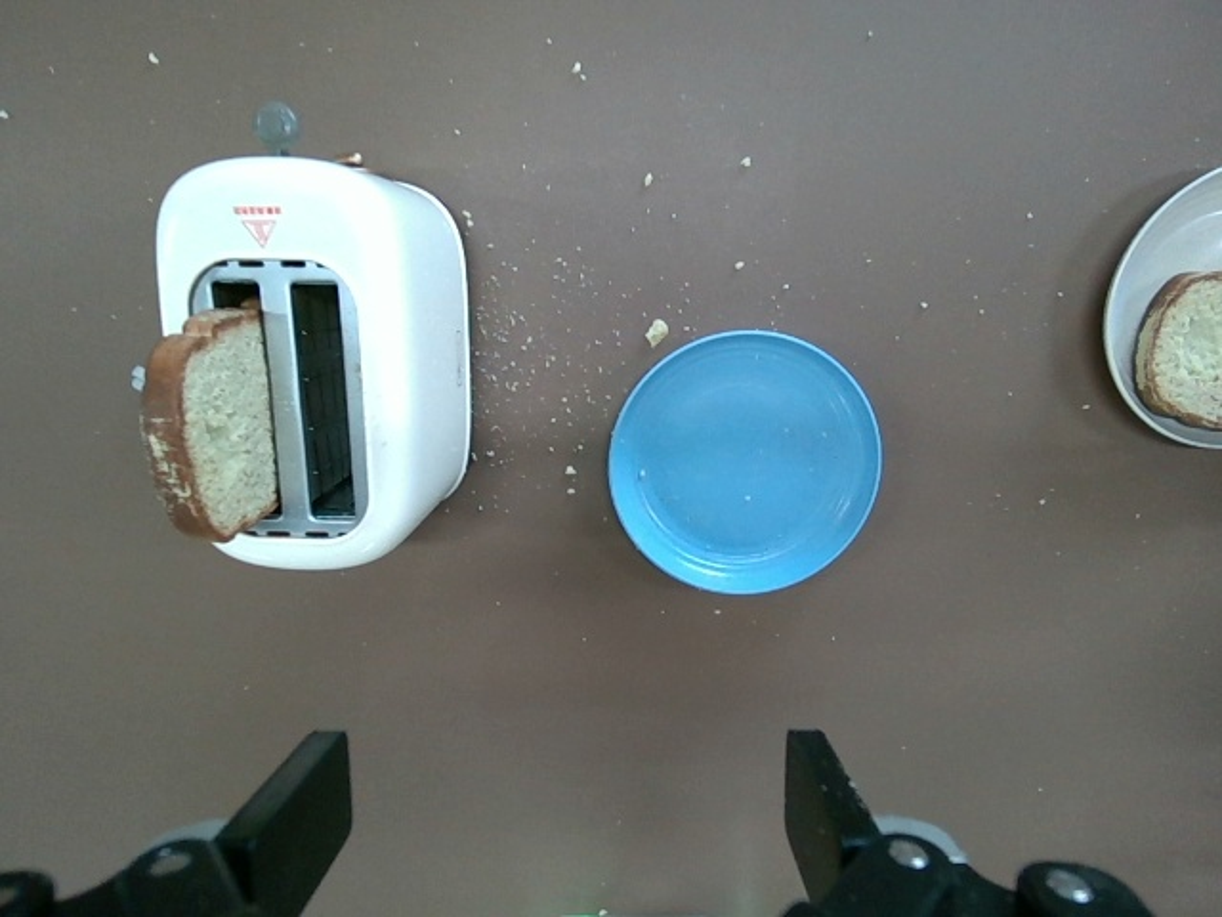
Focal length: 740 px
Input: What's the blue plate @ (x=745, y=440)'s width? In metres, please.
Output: roughly 0.197 metres
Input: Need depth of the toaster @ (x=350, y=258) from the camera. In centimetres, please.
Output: roughly 37.2 centimetres
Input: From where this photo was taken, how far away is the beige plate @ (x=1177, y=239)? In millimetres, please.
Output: roughly 502 millimetres
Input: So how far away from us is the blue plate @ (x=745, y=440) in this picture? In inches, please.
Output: roughly 21.6 inches
